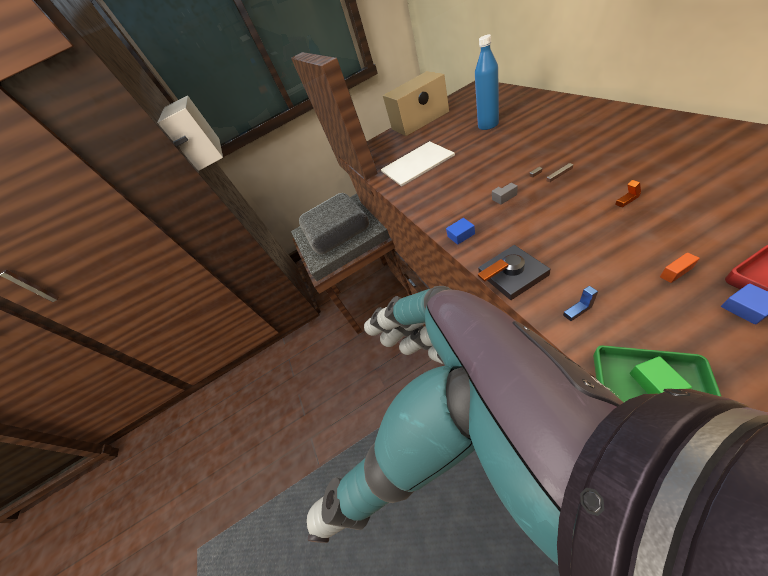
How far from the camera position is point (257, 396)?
1.569 m

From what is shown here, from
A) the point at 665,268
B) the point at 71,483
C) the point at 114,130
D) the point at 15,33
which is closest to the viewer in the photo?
the point at 665,268

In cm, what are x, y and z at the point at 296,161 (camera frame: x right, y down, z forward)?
(-55.5, -80.3, 183.4)

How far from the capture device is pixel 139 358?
1403 millimetres

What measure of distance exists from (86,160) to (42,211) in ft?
0.726

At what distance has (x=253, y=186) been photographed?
1811 mm

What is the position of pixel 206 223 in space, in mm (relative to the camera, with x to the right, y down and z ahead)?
(-735, -267, 1197)

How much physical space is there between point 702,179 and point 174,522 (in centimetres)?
217.3

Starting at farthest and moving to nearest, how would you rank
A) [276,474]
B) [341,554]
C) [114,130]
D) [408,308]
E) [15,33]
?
[276,474] → [341,554] → [114,130] → [15,33] → [408,308]

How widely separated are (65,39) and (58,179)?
395 mm

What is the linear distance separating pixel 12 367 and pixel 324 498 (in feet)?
6.006

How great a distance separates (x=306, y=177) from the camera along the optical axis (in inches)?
75.58

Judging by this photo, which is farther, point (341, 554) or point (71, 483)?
point (71, 483)

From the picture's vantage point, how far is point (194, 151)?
3.483 feet

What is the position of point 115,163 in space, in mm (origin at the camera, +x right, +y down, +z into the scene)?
(-896, -415, 964)

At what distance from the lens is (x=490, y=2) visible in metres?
1.173

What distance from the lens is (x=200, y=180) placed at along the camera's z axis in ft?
3.602

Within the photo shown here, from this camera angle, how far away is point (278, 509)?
1175 mm

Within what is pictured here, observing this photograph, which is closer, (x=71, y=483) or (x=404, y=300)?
(x=404, y=300)

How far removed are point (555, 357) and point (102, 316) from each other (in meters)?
1.671

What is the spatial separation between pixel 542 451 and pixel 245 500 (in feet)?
5.294

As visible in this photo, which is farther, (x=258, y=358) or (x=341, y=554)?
(x=258, y=358)

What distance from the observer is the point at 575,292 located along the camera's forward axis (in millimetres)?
557
